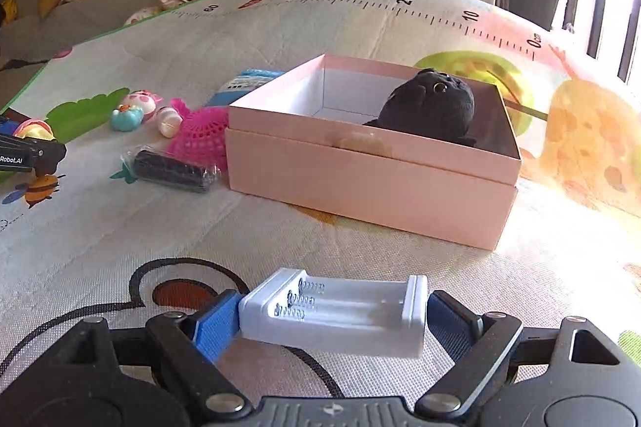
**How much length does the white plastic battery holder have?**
6 cm

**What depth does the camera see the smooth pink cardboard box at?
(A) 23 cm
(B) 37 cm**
A

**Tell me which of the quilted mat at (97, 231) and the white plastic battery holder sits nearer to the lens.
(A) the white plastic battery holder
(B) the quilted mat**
A

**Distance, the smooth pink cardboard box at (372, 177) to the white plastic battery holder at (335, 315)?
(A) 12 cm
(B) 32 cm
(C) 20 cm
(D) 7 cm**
A

